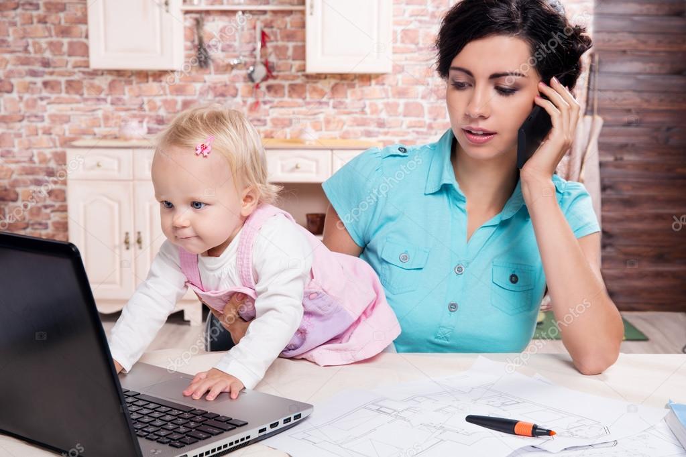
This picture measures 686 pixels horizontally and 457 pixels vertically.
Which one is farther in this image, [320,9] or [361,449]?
[320,9]

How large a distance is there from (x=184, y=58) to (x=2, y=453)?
3.61 m

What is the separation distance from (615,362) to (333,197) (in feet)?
2.27

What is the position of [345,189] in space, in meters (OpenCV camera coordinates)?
(0.00, -0.09, 1.55)

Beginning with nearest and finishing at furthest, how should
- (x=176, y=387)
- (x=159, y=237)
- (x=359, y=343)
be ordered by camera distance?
(x=176, y=387) → (x=359, y=343) → (x=159, y=237)

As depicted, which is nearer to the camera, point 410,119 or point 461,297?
point 461,297

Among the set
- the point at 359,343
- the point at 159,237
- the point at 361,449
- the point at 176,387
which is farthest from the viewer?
the point at 159,237

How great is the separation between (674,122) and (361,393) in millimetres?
3787

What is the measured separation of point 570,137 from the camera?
1.36 metres

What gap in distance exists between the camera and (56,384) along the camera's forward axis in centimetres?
76

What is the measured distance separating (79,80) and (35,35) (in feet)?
1.27

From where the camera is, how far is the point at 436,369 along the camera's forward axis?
113 centimetres

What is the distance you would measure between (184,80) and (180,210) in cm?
319

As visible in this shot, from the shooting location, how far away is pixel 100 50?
12.7ft

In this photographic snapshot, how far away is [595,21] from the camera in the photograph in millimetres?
4090

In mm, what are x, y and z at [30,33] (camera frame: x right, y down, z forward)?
(-1944, -1216, 4184)

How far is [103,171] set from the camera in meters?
3.68

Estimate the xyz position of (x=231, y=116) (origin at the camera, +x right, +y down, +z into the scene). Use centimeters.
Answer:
(-21, -21, 126)

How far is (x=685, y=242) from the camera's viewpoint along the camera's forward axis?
13.7ft

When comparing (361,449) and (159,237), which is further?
(159,237)

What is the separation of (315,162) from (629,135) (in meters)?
1.98

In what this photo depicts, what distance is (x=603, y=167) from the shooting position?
4.16 m

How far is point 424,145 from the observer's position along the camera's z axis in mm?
1600
